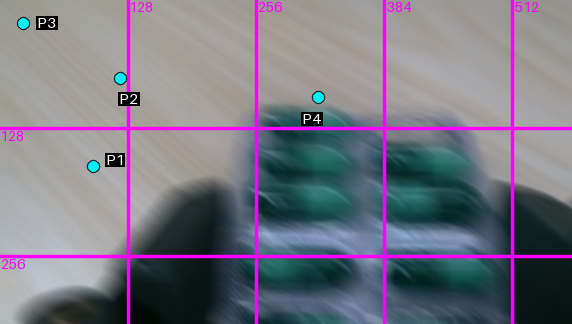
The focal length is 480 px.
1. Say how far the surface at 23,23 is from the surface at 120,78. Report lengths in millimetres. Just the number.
48
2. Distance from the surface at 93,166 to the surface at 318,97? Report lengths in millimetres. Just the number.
69
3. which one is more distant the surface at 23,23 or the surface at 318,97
surface at 23,23
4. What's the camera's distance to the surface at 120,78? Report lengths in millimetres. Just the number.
159
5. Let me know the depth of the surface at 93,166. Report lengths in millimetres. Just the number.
144
